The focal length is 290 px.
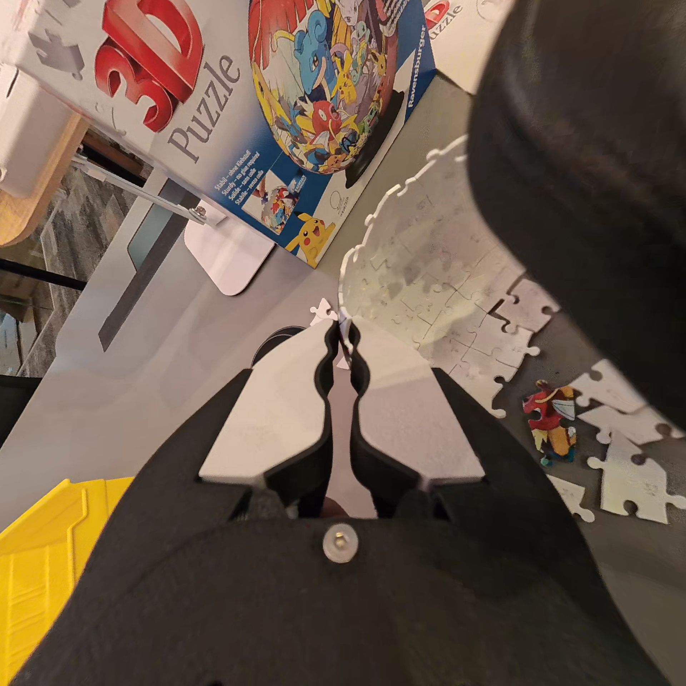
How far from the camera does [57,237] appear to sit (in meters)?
2.849

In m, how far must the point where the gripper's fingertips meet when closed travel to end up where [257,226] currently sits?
0.112

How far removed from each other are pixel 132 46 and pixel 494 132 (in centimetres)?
16.8

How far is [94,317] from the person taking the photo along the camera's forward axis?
49.2 centimetres

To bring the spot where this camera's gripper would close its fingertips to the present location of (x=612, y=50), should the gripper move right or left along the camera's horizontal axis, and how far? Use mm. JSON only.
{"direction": "right", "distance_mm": 22}

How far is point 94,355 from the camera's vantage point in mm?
467

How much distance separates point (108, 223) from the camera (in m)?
2.270

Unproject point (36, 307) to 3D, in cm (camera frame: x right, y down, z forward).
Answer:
(-297.3, -34.8, 278.9)

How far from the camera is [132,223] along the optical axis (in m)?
0.482

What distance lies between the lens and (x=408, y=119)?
24.5cm

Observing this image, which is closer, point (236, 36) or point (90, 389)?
point (236, 36)

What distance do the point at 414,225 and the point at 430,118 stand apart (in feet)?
0.483

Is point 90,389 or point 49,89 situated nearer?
point 49,89

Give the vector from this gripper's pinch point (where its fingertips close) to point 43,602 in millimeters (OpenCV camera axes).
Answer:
(-314, 281, 158)

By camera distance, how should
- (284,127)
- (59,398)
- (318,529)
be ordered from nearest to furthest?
(318,529)
(284,127)
(59,398)

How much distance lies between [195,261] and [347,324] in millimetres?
327

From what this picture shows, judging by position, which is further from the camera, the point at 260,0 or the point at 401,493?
the point at 260,0

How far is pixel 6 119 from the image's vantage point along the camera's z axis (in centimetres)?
16.8

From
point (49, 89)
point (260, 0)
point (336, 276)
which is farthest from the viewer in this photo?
point (336, 276)

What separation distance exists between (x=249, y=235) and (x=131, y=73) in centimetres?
19.5

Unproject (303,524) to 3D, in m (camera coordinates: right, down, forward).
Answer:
(-0.007, 0.033, 0.052)

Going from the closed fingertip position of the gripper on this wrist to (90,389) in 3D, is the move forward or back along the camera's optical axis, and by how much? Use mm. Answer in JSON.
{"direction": "forward", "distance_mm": 311}

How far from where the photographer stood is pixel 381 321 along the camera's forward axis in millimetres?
170

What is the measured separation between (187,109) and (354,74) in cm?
11.6

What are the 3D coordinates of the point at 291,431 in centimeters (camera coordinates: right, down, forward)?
(-1.3, 2.3, 7.3)

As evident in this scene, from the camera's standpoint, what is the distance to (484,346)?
0.593 feet

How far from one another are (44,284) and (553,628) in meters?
4.066
